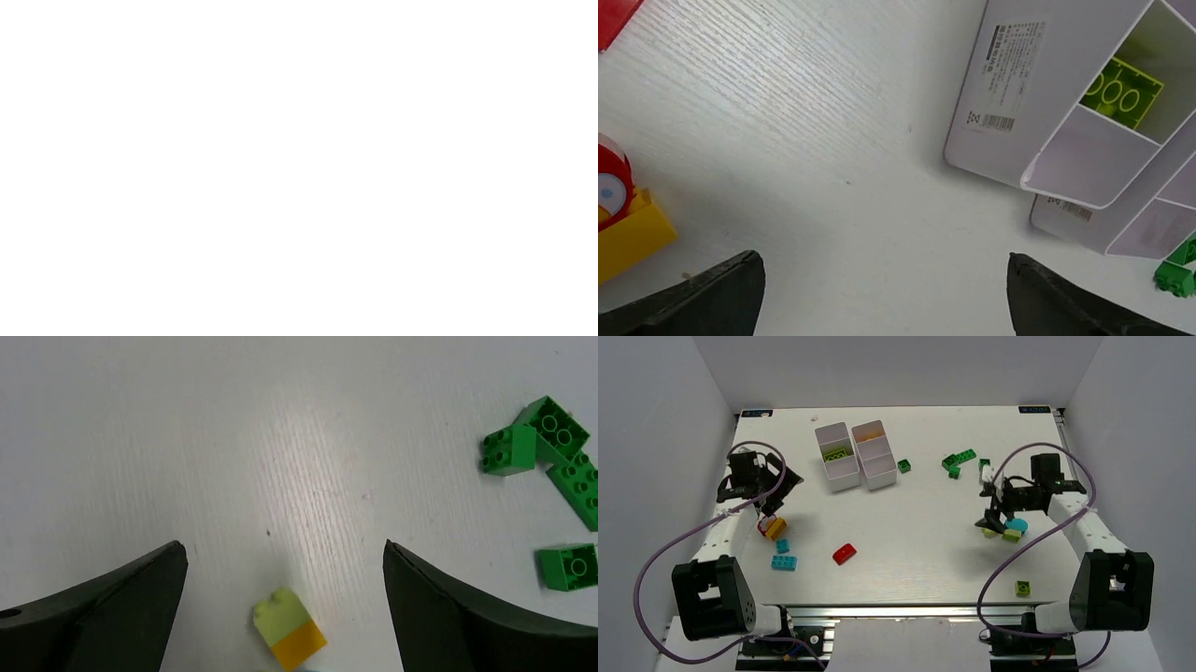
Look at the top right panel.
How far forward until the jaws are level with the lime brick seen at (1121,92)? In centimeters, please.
The remaining forward travel before the fingers are even with the lime brick seen at (1121,92) is 12.6 cm.
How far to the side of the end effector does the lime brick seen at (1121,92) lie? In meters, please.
The horizontal offset in the image from the tool tip to the lime brick seen at (1121,92) is 0.129 m to the right.
